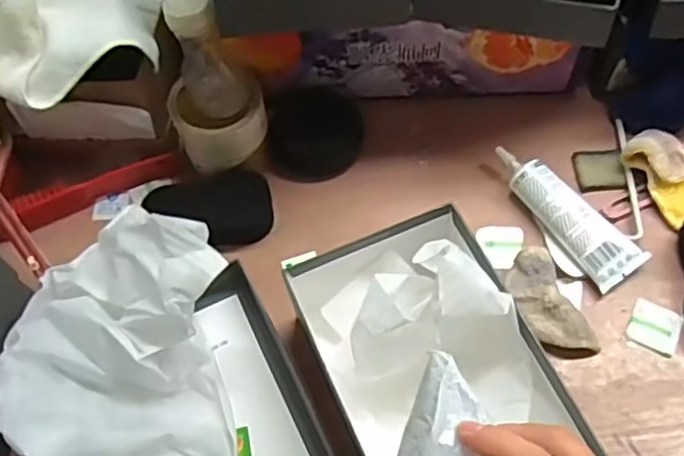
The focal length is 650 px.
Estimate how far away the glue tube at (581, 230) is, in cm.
63.1
